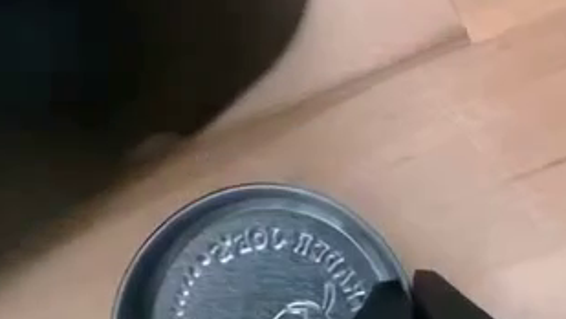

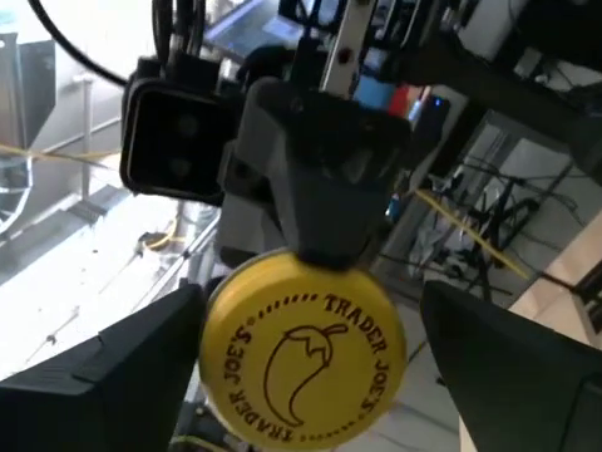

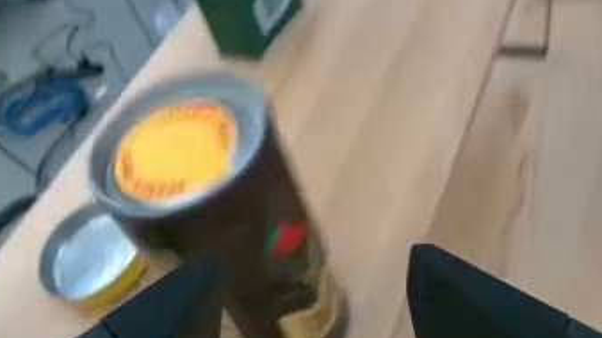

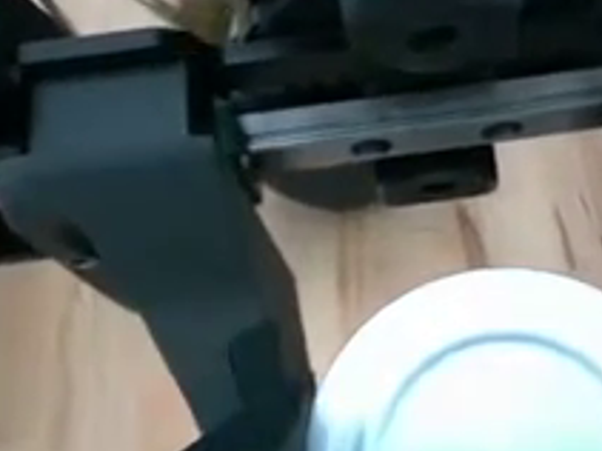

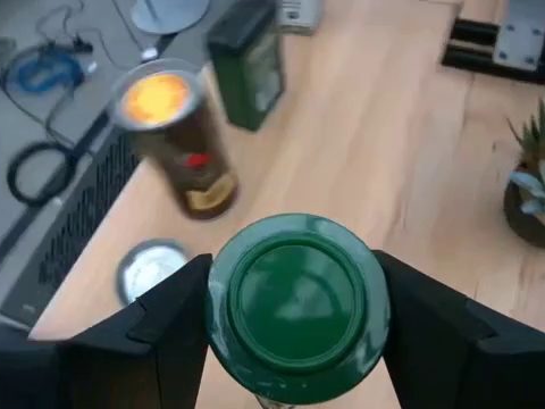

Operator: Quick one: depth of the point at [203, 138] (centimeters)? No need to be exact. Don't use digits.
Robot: nineteen centimetres
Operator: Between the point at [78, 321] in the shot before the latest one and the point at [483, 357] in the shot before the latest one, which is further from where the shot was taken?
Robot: the point at [78, 321] in the shot before the latest one
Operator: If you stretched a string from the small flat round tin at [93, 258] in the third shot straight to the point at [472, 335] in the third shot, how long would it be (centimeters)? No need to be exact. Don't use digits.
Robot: twenty centimetres
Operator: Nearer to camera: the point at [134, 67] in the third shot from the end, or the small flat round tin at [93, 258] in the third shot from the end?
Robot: the small flat round tin at [93, 258] in the third shot from the end
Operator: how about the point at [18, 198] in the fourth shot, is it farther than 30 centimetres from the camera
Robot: nope
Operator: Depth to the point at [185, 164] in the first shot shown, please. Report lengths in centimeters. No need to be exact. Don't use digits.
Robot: twelve centimetres
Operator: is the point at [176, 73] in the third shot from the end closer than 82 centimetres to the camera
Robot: yep
